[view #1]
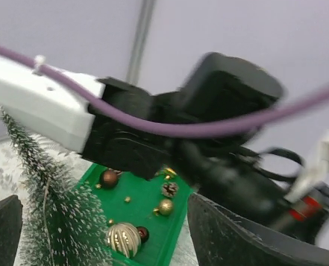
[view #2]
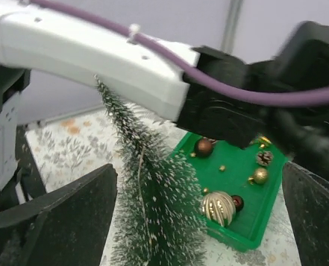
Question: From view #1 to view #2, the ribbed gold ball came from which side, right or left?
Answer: Left

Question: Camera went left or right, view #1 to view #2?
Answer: Left

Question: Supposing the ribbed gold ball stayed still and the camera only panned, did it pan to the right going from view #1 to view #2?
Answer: No

